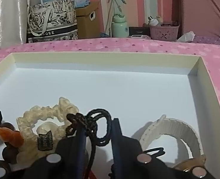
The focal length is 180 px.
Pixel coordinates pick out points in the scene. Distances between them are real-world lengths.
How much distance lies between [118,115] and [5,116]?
0.497 ft

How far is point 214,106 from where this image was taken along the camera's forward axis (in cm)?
17.2

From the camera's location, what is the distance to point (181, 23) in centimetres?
101.3

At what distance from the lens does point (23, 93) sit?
0.257 metres

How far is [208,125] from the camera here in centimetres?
17.7

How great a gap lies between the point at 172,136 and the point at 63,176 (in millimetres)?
138

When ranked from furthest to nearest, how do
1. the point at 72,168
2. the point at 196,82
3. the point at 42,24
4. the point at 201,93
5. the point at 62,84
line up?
1. the point at 42,24
2. the point at 62,84
3. the point at 196,82
4. the point at 201,93
5. the point at 72,168

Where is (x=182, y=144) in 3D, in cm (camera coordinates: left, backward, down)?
(-7.4, -17.0, 5.7)

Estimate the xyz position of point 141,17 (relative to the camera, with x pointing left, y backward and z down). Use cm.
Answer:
(-21.5, -113.7, -47.5)

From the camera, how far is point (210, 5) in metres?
0.890

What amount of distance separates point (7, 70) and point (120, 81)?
207 mm

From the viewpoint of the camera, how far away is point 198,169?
68 mm

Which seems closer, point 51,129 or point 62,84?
point 51,129

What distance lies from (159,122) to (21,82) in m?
0.230

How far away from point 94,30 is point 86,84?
927 millimetres

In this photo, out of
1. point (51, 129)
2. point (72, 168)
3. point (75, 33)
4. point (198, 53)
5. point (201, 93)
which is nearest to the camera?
point (72, 168)

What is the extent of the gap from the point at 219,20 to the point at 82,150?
3.838 feet

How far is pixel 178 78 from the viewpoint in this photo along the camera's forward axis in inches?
10.00

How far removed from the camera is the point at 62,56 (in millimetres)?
286

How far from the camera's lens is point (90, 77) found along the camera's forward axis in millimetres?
274

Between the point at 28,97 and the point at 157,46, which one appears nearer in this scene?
the point at 28,97

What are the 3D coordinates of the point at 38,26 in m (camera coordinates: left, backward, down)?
(0.337, -0.779, -0.294)

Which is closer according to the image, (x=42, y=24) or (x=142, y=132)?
(x=142, y=132)
